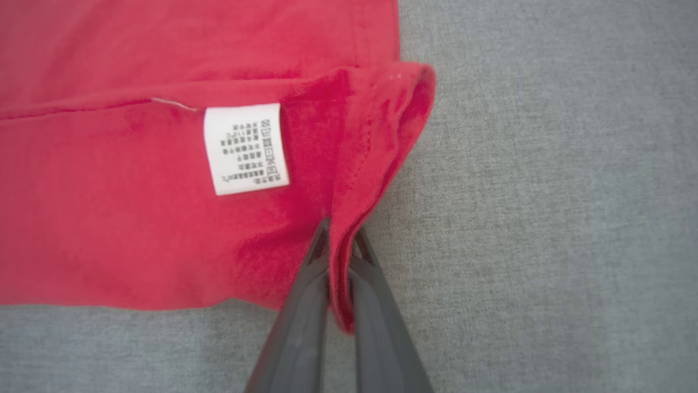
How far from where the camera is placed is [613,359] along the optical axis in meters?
0.090

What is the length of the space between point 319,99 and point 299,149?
22mm

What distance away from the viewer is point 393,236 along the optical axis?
98 mm

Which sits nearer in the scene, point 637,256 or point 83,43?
point 637,256

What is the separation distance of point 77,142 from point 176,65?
54 millimetres

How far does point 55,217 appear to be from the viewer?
0.339 ft

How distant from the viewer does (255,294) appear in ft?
0.317

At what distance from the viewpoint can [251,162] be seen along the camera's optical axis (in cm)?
9.2

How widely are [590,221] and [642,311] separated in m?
0.038

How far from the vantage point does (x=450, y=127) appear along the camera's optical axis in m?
0.103

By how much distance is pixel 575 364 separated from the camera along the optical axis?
0.090m

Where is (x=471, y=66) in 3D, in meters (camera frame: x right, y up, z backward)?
(0.050, 0.062, -0.108)

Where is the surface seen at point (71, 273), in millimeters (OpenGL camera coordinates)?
(-112, -23, -100)

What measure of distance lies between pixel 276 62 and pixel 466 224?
101 mm

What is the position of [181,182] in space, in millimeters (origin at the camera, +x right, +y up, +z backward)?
(-67, 13, -103)

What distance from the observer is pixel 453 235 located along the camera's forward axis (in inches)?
3.81

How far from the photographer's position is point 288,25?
0.373 feet

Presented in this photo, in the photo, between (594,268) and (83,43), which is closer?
(594,268)

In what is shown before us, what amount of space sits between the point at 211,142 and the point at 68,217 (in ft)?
0.242

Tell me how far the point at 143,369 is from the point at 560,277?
0.159 m
